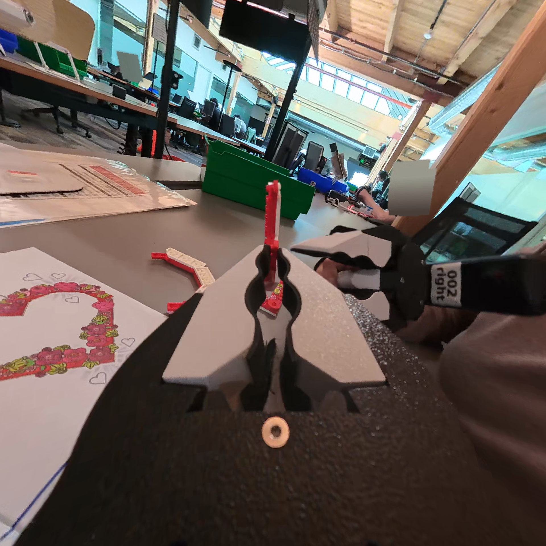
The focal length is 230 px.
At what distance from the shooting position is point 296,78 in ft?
4.41

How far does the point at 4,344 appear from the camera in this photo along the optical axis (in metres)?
0.13

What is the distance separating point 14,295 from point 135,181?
32.5 centimetres

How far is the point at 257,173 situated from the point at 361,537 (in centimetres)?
58.0

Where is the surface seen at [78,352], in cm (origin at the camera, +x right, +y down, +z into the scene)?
(-12.4, 5.1, 14.5)

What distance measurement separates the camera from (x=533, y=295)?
15.6 cm

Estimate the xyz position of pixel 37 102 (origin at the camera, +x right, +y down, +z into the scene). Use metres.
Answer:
(-3.460, -2.502, 3.368)

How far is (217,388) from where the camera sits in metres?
0.06

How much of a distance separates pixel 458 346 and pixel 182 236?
1.286 ft

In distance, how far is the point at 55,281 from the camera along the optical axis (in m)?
0.18

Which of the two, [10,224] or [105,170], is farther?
[105,170]

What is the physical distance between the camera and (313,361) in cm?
6.9

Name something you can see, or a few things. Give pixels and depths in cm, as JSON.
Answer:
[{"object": "flower heart", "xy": [53, 339], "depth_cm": 14.5}]

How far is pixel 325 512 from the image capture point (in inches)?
1.56

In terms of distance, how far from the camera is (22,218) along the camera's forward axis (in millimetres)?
231

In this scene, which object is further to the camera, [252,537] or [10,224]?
[10,224]

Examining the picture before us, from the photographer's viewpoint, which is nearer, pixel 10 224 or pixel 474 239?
pixel 10 224

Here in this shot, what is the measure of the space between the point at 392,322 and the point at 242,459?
0.643 feet
